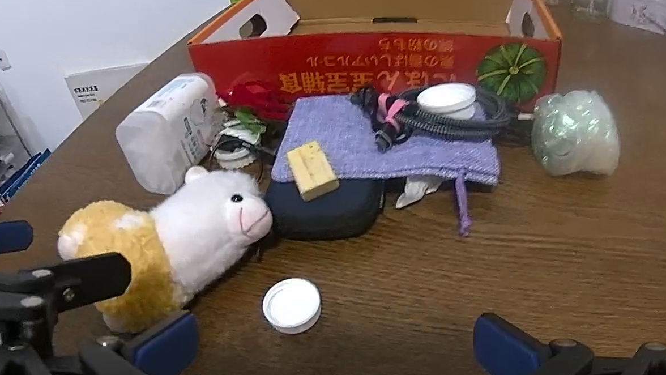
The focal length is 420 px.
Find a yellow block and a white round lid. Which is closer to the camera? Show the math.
Yellow block: at (312, 170), depth ~ 24.0 cm
White round lid: at (292, 306), depth ~ 21.7 cm
Depths: 21.7 < 24.0
Closer: white round lid
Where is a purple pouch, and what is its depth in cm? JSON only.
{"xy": [325, 124], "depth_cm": 28.8}
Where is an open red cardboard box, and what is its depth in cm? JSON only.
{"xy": [377, 68], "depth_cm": 33.3}
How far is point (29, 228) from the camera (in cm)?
21.0
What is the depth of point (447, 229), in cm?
25.2
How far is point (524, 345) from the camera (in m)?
0.10
